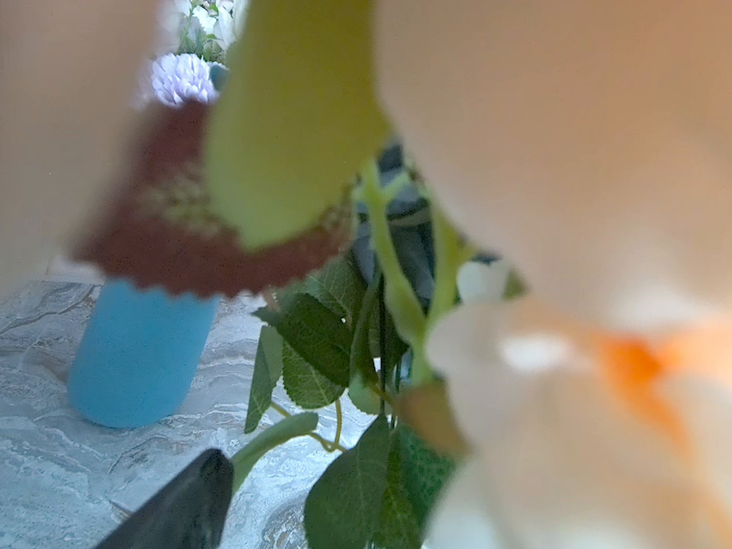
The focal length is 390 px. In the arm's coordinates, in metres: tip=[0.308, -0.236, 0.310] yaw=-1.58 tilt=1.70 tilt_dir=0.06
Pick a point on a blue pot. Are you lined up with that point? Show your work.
Blue pot: pixel (139, 354)
Going straight down, the gripper lands: below the picture
Error right in the picture ≈ -0.151 m
Error up in the picture ≈ 0.212 m
Picture right, in the arm's axes = (cos(yaw), sin(yaw)) = (cos(-1.58), sin(-1.58)) = (-0.009, -1.000)
Picture up, in the arm's axes = (-sin(yaw), cos(yaw)) = (1.000, -0.009)
Move = error right · picture right + error up · picture up = -0.151 · (-0.009, -1.000) + 0.212 · (1.000, -0.009) = (0.213, 0.149) m
New position = tip + move = (0.308, -0.236) + (0.213, 0.149) = (0.521, -0.087) m
Distance to move = √(0.213² + 0.149²) = 0.260 m
Lined up (within 0.02 m)? 0.260 ≥ 0.02, so no
